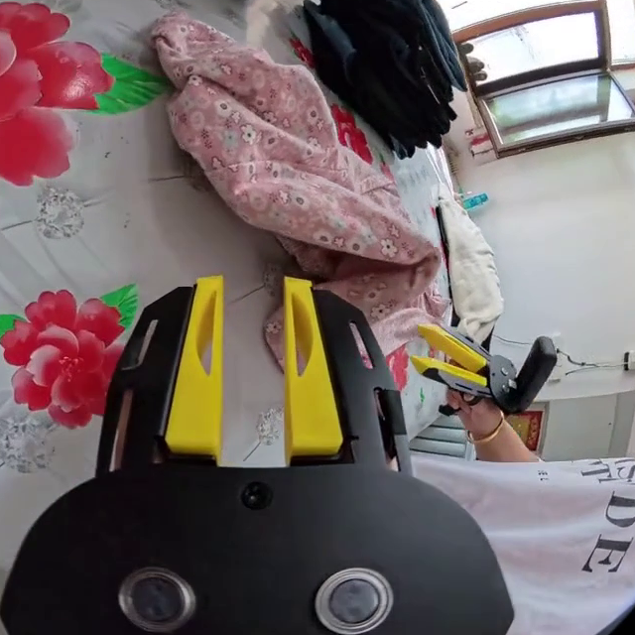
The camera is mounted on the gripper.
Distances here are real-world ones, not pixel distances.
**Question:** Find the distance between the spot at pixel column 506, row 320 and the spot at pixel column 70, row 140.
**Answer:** 2571 mm

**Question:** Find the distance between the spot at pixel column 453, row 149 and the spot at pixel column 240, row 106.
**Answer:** 2814 mm

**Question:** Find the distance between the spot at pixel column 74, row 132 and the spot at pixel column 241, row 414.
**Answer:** 257 mm

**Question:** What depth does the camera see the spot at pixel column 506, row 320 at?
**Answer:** 2028 mm

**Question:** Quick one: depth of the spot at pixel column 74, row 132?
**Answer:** 110 mm

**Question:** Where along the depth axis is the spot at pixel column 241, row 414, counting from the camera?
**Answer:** 229 mm

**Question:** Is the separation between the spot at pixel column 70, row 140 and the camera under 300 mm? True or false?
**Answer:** true

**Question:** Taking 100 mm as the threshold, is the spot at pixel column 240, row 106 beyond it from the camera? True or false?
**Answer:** true

